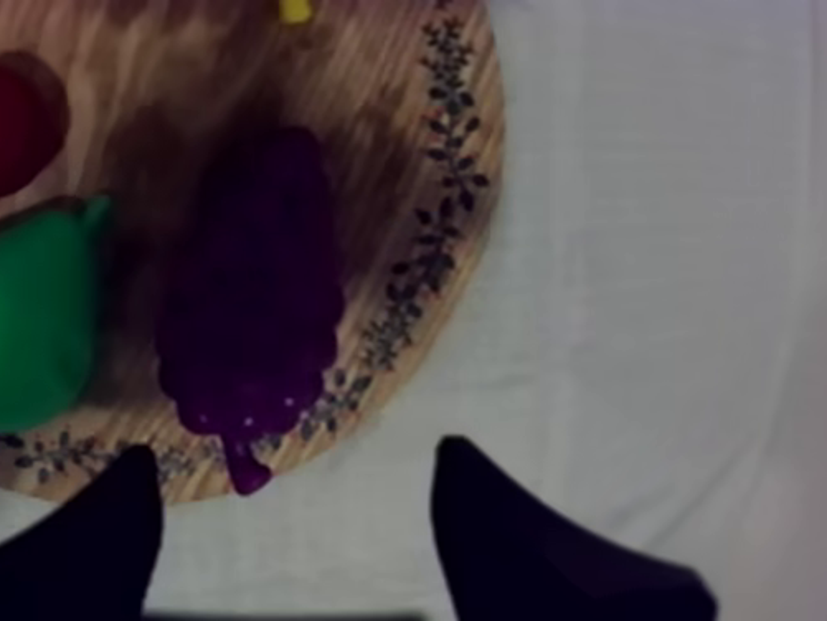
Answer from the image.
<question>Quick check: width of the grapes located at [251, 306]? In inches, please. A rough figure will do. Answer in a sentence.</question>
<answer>From the image, the width of the grapes located at [251, 306] is estimated at 2 inches.</answer>
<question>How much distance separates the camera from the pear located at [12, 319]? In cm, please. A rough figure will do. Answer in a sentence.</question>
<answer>The pear located at [12, 319] appears at a camera distance of 18 centimetres.</answer>
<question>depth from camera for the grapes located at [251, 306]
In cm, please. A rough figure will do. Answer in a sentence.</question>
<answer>In camera coordinates, the grapes located at [251, 306] has a depth of 21 centimetres.</answer>
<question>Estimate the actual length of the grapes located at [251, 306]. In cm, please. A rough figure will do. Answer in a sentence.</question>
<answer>The estimated length of the grapes located at [251, 306] is 11 centimetres.</answer>
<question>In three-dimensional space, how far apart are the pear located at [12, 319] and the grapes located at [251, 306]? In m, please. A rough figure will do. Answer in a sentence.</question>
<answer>Going straight from the pear located at [12, 319] to the grapes located at [251, 306] covers 0.08 metres.</answer>
